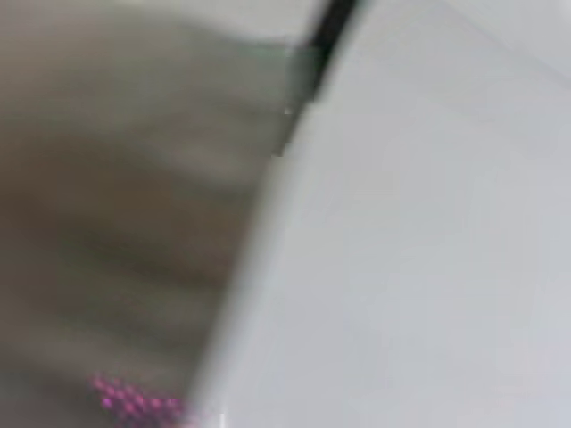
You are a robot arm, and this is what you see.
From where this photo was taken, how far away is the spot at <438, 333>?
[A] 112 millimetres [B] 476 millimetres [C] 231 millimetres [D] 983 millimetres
B
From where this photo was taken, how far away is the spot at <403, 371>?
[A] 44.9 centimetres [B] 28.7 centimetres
A
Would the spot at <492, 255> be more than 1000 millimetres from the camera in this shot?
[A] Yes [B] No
B
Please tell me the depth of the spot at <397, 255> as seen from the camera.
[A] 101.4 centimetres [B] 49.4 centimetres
B
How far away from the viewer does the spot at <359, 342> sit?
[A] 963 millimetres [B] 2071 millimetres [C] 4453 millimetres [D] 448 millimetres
D
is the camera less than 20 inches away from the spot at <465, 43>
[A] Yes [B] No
B
